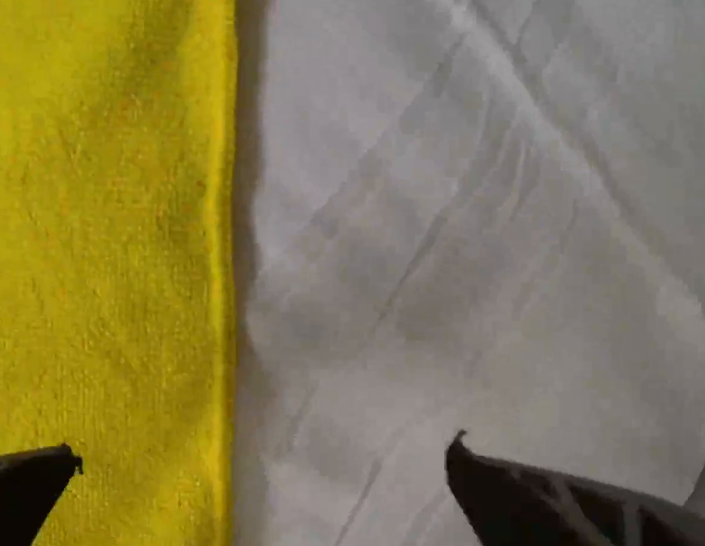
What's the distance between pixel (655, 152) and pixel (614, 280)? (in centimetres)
4.3
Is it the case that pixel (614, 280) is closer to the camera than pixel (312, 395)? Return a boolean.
False
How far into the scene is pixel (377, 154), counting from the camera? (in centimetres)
14.8
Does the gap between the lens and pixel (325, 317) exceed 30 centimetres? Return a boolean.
False
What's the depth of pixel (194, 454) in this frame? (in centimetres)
15.0
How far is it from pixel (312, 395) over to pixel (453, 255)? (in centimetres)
5.6
